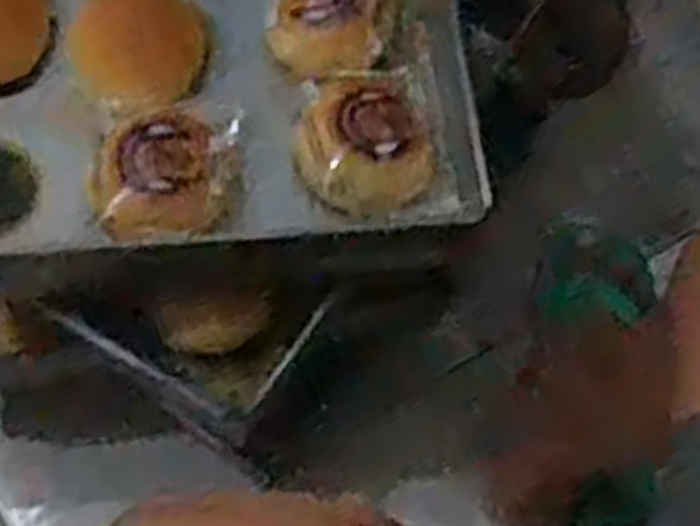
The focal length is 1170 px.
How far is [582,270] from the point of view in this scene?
969 mm

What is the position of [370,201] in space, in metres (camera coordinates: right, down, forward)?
(0.013, -0.041, 0.781)

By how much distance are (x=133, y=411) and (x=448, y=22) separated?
394 mm

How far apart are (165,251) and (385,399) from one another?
0.757 ft

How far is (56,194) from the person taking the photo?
796 millimetres

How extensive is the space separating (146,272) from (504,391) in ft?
0.979

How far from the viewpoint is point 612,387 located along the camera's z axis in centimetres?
95.3

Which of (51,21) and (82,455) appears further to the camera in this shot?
(82,455)

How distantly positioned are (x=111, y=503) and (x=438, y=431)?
10.61 inches

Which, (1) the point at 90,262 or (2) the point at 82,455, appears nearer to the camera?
(1) the point at 90,262

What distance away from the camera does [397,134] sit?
78.0cm

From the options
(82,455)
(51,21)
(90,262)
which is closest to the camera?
(90,262)

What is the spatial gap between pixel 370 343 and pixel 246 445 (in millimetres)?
123

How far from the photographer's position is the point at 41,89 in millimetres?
848

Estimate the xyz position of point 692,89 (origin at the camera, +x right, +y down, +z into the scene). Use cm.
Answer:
(34.8, -17.7, 118.8)

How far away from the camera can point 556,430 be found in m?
0.902

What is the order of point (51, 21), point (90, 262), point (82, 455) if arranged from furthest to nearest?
point (82, 455) > point (51, 21) > point (90, 262)

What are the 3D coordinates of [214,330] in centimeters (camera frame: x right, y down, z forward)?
(-9.4, 4.6, 80.3)

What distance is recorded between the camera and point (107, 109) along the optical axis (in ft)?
2.608

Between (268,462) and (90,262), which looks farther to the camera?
(268,462)

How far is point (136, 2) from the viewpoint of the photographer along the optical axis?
2.861 ft

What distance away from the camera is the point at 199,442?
92.6 cm

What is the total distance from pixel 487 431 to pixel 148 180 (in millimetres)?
332
